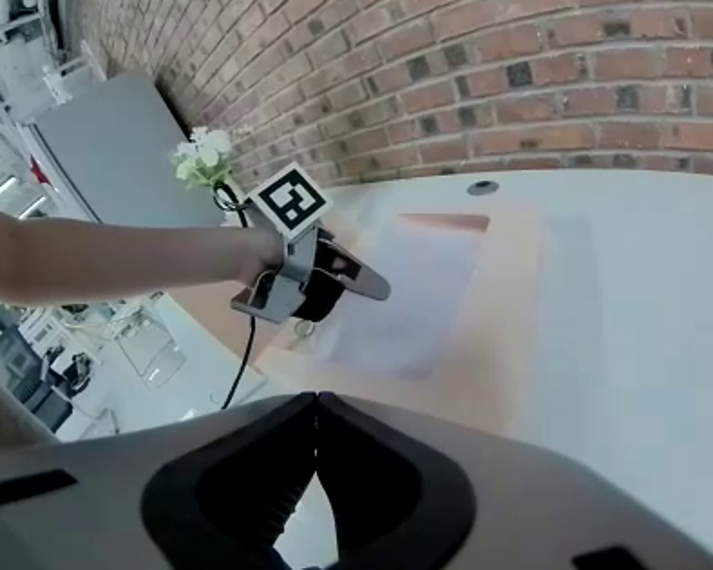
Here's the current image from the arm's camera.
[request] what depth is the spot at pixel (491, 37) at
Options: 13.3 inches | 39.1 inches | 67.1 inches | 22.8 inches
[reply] 13.3 inches
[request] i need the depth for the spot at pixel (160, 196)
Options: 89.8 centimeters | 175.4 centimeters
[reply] 89.8 centimeters
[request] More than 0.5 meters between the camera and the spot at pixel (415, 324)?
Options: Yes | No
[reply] No
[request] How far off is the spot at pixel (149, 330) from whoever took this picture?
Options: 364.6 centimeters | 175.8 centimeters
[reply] 175.8 centimeters
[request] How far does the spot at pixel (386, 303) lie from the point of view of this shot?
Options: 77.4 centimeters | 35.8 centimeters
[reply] 35.8 centimeters
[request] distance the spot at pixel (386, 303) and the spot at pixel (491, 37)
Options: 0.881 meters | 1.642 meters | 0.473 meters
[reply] 0.473 meters
